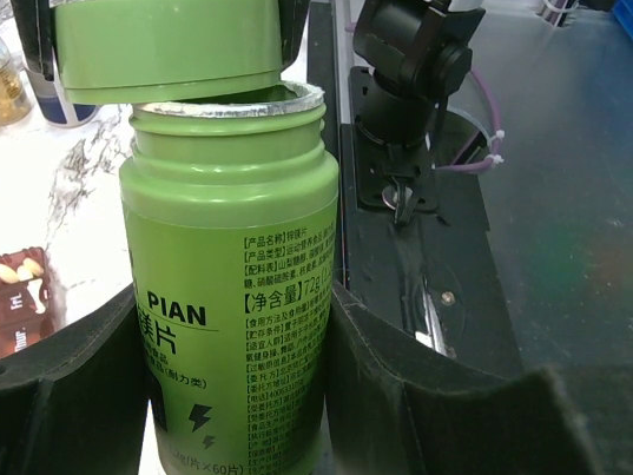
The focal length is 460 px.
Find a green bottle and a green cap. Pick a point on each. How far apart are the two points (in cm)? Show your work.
Green bottle: pixel (228, 178), depth: about 8.5 cm
Green cap: pixel (176, 45), depth: about 8.0 cm
Gap in the image plane: about 2.5 cm
Depth gap = 8.5 - 8.0 = 0.5 cm
Distance = sqrt(gap in the image plane^2 + depth gap^2) = sqrt(2.5^2 + 0.5^2) = 2.5 cm
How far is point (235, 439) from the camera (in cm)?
10.8
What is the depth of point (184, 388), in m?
0.104
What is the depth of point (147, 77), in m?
0.082
